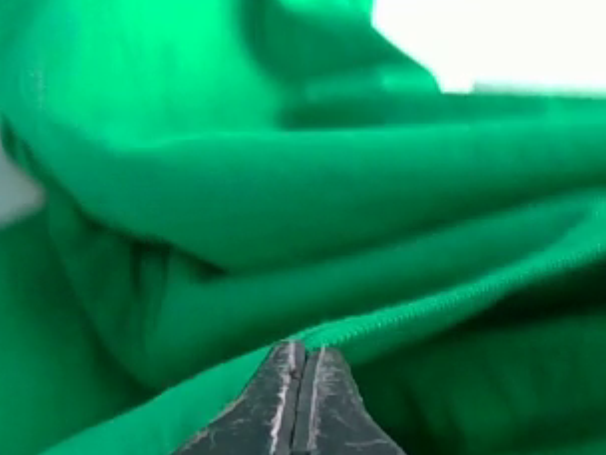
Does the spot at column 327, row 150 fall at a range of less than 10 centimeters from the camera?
no
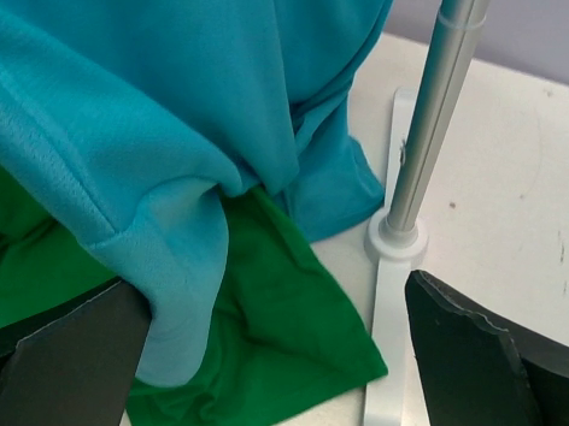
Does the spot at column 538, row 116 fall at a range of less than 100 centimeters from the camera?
yes
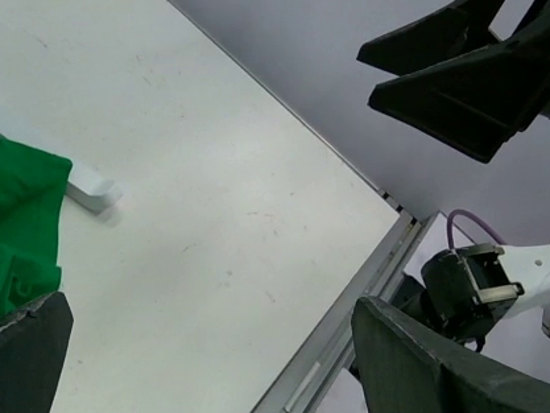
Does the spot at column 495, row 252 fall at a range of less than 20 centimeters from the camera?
no
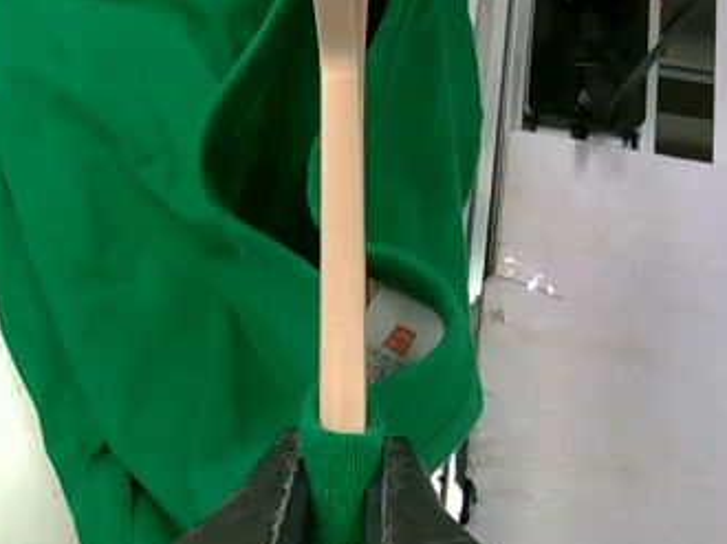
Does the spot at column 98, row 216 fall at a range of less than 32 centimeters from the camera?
no
